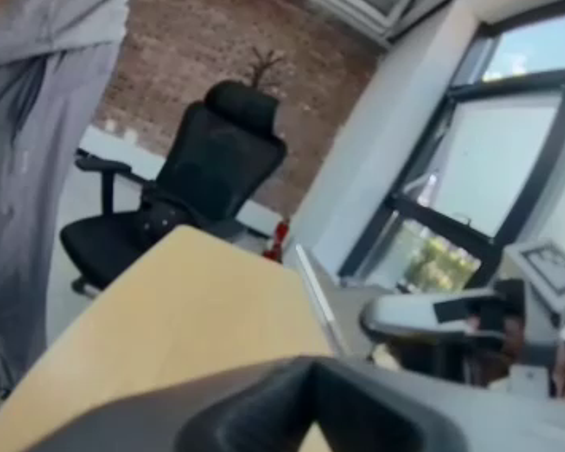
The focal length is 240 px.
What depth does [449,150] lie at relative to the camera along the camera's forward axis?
4.265 ft

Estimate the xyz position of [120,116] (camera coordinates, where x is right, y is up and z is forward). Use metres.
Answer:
(-1.788, 1.191, 2.300)

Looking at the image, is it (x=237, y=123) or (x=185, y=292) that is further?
(x=237, y=123)

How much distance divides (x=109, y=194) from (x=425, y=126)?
1824mm

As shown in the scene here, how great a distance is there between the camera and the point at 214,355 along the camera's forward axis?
10.81 inches

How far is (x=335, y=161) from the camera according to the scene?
2.132m

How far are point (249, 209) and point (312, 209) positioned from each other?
2.819 feet

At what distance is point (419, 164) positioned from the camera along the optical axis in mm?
1417

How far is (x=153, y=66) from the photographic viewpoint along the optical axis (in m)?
2.169

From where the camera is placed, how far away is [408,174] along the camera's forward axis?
56.49 inches

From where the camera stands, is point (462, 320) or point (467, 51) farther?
point (467, 51)

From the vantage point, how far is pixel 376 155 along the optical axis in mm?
1441

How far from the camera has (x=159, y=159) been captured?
2.477 m

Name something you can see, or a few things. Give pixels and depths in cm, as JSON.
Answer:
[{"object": "black office chair", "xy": [199, 180], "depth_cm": 103.9}]

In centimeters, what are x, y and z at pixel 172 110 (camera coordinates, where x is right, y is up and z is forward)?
(-116.8, 121.0, 233.1)

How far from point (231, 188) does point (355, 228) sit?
92.7 centimetres

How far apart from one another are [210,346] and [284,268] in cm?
33.1

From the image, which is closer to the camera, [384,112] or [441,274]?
[441,274]
